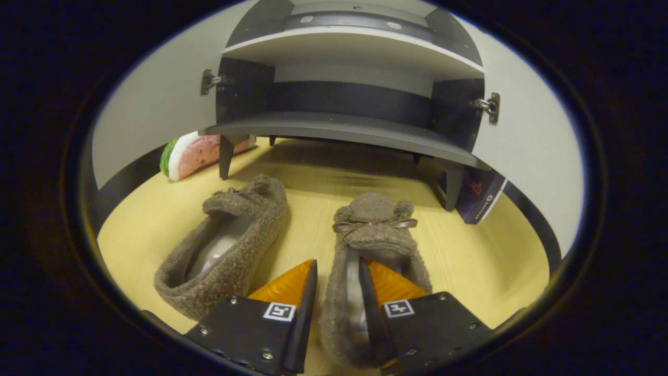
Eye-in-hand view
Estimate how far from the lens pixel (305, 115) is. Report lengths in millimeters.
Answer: 339 millimeters
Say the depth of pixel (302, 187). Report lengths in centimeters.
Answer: 29 centimeters
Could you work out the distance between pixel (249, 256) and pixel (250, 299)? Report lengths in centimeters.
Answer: 5 centimeters
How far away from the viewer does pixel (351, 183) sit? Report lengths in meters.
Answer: 0.32 meters
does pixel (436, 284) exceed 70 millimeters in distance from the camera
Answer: Yes
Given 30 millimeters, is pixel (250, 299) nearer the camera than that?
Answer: No
